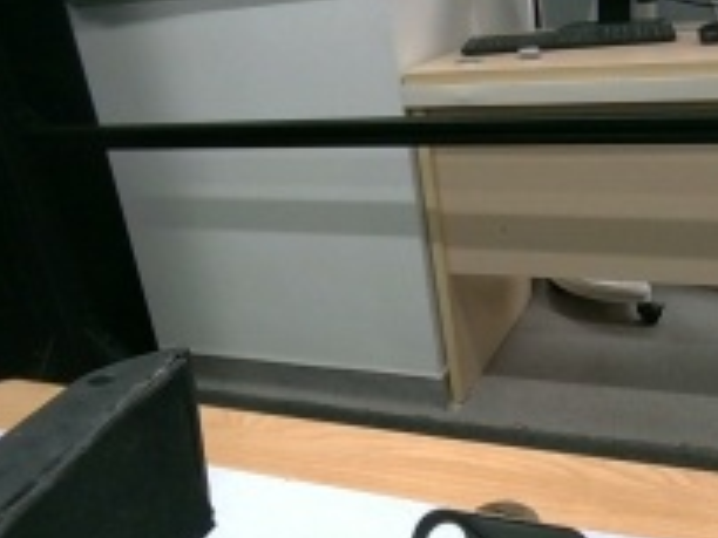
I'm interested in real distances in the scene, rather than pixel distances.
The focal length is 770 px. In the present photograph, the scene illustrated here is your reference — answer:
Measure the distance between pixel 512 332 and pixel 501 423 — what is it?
1.435ft

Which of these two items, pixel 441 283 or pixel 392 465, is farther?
pixel 441 283

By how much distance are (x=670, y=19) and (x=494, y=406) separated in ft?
3.350

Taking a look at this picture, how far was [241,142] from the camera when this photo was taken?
1342mm

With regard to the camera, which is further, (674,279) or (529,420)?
(529,420)

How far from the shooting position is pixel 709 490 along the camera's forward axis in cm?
45.9

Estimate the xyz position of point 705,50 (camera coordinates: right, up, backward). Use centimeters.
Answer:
(62.5, 39.8, -132.5)

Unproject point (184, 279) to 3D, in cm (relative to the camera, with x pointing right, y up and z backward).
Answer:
(-41.2, -3.0, -196.9)

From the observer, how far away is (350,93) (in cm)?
153.3

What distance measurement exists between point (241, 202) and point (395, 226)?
381 millimetres

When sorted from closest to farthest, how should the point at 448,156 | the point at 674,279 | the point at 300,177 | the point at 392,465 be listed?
the point at 392,465 → the point at 674,279 → the point at 448,156 → the point at 300,177

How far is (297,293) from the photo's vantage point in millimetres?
1821

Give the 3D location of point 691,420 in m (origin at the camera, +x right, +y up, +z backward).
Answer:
(0.711, -0.323, -1.530)

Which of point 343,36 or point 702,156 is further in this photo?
point 343,36

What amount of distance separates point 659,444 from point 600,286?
601 millimetres

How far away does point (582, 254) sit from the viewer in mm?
1487

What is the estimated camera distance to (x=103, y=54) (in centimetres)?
179.8

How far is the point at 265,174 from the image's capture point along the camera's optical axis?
5.689 ft

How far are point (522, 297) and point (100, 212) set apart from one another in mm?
1089

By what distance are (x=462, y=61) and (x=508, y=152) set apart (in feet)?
0.710

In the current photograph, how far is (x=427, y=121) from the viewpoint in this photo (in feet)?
3.814

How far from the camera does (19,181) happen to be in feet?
5.268

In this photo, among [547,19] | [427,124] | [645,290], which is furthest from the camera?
[547,19]
